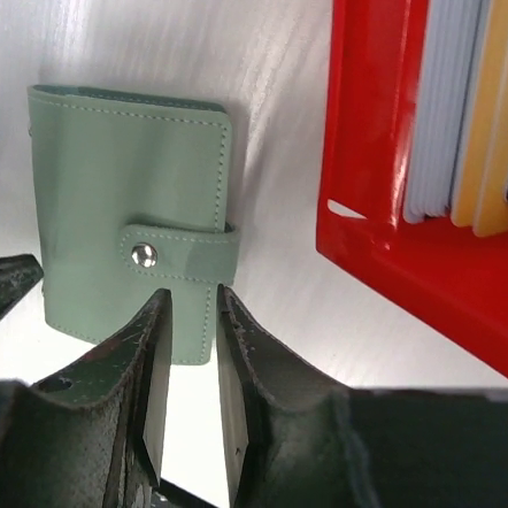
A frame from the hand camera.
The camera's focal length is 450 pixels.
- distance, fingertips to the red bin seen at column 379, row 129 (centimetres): 8
